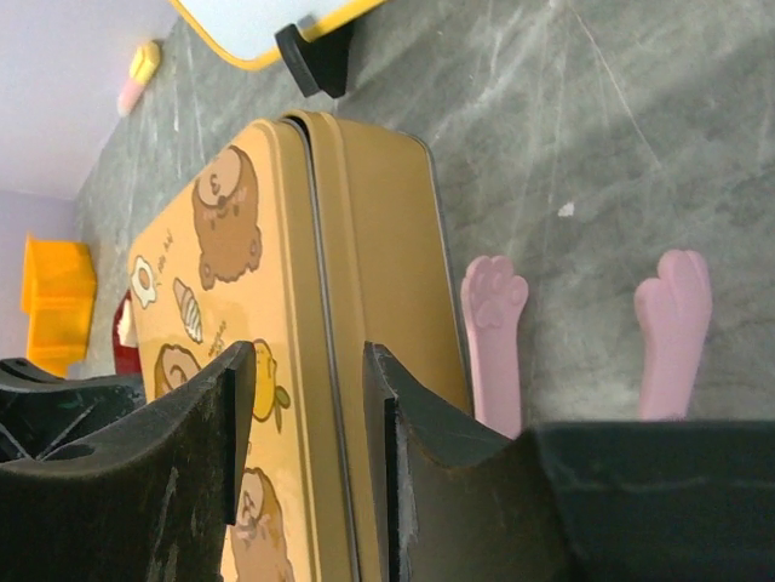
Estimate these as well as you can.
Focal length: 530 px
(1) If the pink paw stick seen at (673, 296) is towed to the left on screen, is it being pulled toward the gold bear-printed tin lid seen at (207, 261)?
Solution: Yes
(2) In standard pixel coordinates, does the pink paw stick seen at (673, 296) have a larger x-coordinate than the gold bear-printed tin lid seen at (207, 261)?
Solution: Yes
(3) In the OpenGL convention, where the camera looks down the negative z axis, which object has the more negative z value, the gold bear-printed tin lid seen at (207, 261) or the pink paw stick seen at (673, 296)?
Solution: The gold bear-printed tin lid
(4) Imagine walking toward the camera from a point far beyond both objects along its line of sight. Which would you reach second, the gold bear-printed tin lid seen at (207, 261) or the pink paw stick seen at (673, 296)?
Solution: The pink paw stick
